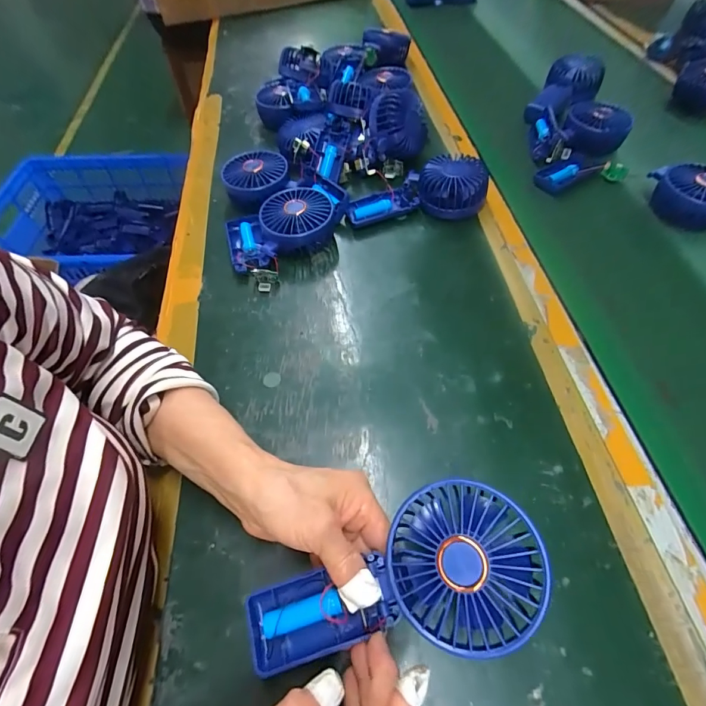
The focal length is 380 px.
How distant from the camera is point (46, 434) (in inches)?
7.79

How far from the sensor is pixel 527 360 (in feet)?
1.224

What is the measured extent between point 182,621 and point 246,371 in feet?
0.665

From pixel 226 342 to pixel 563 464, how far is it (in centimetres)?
33.3

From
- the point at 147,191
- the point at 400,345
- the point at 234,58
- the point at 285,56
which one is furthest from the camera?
the point at 147,191

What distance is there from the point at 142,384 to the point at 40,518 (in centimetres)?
12.1

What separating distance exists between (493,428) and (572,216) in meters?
0.353

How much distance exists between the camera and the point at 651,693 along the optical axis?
243 millimetres

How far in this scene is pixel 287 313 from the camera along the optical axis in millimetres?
421

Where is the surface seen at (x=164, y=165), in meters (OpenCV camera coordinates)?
(-0.612, -0.610, 1.246)

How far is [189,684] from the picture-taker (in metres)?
0.252

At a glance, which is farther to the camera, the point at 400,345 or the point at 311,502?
the point at 400,345

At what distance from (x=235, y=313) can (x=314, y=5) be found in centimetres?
98.5

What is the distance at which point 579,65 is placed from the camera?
65.3 centimetres

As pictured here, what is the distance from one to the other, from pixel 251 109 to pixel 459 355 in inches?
23.69

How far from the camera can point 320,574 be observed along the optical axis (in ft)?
0.810

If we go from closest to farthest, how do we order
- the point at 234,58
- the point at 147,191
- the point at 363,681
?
1. the point at 363,681
2. the point at 234,58
3. the point at 147,191

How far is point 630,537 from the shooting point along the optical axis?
28.8 cm

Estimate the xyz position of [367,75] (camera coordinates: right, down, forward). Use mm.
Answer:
(25, -480, 663)

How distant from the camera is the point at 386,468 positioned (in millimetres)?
326

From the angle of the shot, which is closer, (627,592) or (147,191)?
(627,592)

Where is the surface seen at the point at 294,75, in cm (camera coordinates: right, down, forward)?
(-9.6, -45.6, 63.0)

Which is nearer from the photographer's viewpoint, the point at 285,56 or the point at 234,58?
the point at 285,56
